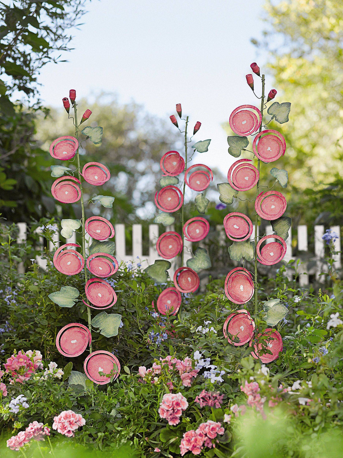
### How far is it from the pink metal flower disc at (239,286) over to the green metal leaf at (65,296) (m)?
0.61

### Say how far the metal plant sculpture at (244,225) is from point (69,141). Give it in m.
0.71

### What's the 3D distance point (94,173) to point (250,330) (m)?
0.79

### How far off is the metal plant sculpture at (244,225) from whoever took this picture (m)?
1.93

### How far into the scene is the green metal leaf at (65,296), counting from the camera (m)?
1.87

